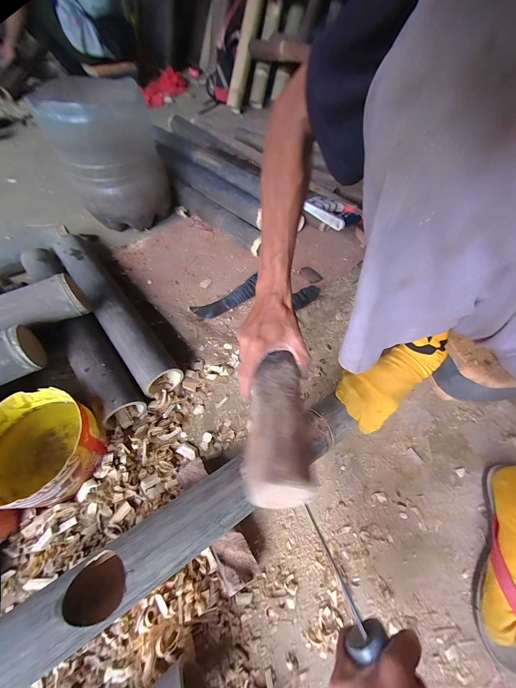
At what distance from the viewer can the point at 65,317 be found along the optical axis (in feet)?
1.490

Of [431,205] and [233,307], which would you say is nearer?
[431,205]

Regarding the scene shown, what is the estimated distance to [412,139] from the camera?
132 mm

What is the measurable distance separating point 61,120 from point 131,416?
2.333ft

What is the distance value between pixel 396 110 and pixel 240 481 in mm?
369

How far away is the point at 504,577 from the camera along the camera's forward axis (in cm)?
31.8

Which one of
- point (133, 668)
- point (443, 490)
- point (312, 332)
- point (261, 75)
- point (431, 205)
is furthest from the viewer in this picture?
point (261, 75)

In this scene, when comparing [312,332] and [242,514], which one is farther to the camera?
[312,332]

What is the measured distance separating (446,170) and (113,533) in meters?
0.521

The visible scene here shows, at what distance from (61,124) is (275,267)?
2.367 ft

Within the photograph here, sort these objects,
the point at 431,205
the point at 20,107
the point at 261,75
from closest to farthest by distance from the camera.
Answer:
the point at 431,205 < the point at 261,75 < the point at 20,107

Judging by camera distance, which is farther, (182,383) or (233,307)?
(233,307)

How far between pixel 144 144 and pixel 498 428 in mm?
1197

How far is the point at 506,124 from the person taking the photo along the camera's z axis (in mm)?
116

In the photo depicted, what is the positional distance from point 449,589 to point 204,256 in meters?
0.772

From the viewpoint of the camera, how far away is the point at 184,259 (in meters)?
0.671

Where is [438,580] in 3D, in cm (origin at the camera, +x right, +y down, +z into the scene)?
(24.7, 32.4, 34.6)

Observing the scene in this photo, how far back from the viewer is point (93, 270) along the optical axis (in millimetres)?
571

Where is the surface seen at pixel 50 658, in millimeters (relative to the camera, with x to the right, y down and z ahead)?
(-193, 293, 236)

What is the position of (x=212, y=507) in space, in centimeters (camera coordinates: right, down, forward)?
(-5.6, 19.8, 30.7)

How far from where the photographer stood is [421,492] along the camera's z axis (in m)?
0.398

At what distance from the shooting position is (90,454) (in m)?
0.368

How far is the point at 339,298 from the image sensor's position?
1.999 feet
